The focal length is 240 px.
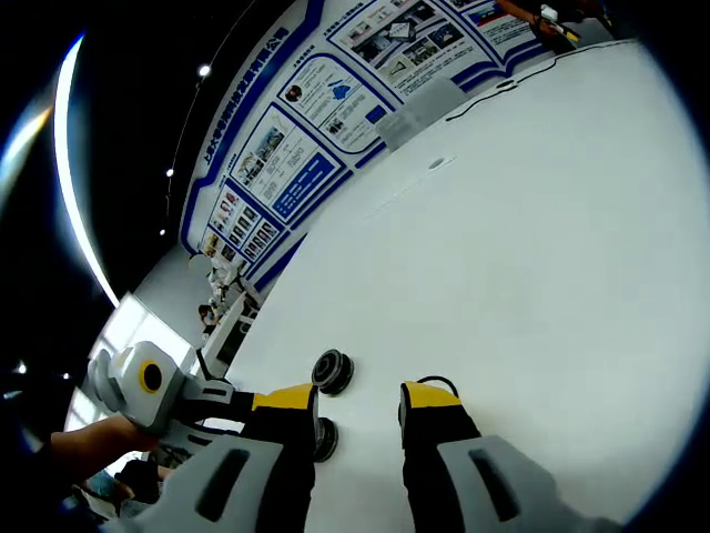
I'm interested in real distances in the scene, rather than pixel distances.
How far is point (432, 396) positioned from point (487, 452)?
1.57 inches

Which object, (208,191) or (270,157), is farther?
(208,191)

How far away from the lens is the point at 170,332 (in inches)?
116.74

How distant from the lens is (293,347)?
0.347m

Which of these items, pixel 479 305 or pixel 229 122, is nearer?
pixel 479 305

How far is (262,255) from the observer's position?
11.084 ft

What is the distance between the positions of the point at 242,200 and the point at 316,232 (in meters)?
2.426

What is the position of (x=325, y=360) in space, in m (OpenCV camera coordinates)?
(-0.033, 0.082, 0.215)

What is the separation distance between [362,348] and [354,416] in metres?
0.072

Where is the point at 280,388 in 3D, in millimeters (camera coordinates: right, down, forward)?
(-111, 157, 288)

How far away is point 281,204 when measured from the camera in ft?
8.766

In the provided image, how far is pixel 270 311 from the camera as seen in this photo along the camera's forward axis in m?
0.630

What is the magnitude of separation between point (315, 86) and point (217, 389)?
233.7 centimetres

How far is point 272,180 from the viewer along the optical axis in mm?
2443

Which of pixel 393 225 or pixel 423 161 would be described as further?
pixel 423 161

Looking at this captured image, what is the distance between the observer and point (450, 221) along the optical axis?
251 mm

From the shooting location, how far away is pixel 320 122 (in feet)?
6.168

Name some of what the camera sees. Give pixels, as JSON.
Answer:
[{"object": "rubber ring", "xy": [435, 381]}]
